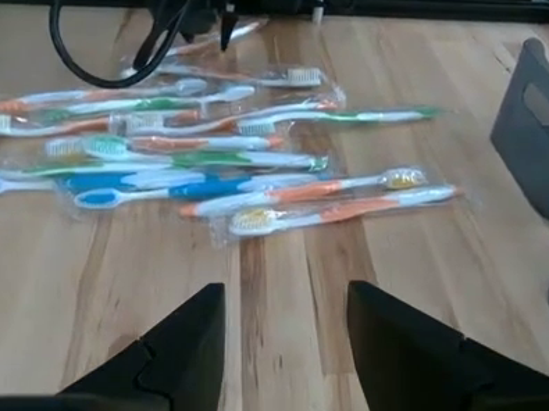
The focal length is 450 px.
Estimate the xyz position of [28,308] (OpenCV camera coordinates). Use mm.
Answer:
(-145, 61, 252)

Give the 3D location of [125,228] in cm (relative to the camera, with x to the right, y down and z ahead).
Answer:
(-10.2, 1.6, 30.1)

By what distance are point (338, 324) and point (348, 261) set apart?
1.91 inches

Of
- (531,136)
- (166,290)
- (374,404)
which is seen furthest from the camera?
(531,136)

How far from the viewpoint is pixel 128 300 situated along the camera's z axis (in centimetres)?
26.3

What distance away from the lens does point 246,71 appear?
1.495ft

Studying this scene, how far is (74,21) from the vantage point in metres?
0.50

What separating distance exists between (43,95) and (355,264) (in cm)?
31.2

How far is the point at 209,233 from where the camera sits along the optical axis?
0.30 metres

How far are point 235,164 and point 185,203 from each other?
54mm

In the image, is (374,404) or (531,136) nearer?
(374,404)

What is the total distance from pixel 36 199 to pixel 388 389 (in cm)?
30.2

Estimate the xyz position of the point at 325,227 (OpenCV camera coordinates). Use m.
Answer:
(0.036, 0.015, 0.320)

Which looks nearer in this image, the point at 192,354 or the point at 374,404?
the point at 192,354

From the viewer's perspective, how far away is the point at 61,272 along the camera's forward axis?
272mm

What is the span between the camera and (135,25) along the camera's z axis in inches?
19.87

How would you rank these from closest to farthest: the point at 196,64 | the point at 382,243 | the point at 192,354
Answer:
1. the point at 192,354
2. the point at 382,243
3. the point at 196,64

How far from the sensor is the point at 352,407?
9.15 inches

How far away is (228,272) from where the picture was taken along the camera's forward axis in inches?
11.18

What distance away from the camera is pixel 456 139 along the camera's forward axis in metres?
0.41

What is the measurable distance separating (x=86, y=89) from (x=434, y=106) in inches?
12.95

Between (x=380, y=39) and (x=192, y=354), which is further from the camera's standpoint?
(x=380, y=39)

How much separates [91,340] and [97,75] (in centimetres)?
28.3
